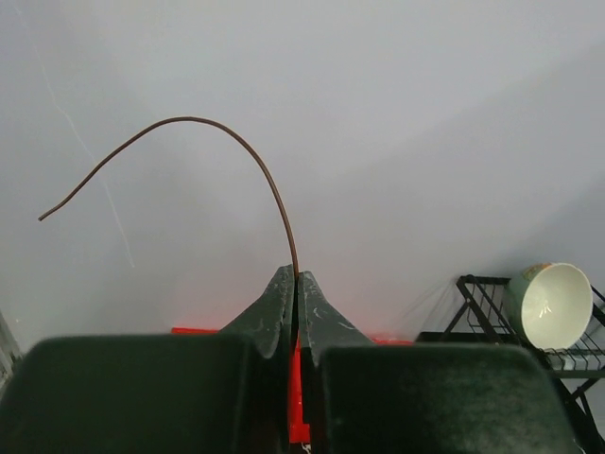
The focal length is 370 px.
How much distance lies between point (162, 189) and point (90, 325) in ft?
1.102

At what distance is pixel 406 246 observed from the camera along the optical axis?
639mm

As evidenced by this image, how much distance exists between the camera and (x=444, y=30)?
0.438 meters

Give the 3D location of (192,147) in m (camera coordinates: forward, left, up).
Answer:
(0.480, 0.146, 0.109)

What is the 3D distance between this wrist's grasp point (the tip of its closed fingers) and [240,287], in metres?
0.516

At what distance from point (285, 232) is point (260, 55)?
26.2 cm

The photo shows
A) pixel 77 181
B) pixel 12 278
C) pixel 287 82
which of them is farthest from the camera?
pixel 12 278

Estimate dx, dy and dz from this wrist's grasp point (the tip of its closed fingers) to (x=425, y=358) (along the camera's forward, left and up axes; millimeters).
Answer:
(-110, -15, 6)

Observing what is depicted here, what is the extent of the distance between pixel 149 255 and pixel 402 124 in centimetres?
42.8

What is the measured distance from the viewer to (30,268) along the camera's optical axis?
568mm

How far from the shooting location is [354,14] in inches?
16.36

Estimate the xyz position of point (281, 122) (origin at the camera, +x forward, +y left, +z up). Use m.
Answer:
(0.476, 0.029, 0.140)

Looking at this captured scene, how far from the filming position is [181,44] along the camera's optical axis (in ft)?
1.340

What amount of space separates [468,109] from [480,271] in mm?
340

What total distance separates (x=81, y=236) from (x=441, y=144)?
1.789 ft

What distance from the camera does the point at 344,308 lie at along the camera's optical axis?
0.099m

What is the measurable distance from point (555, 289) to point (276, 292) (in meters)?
0.696

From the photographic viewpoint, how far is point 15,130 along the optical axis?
44.0cm

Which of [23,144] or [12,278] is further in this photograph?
[12,278]

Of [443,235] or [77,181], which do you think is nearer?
[77,181]

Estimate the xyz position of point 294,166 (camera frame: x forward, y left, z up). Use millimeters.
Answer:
(518, 13, 89)

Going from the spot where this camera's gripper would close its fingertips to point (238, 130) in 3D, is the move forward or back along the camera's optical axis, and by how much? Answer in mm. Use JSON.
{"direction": "forward", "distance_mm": 326}

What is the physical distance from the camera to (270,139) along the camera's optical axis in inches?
19.24

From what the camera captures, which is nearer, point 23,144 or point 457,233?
point 23,144

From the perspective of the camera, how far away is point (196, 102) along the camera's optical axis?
44.7cm

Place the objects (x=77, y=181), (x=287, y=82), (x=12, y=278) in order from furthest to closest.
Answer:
(x=12, y=278) → (x=77, y=181) → (x=287, y=82)

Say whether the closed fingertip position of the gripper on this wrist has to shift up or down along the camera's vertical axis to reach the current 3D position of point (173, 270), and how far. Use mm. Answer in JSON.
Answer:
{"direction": "down", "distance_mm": 47}
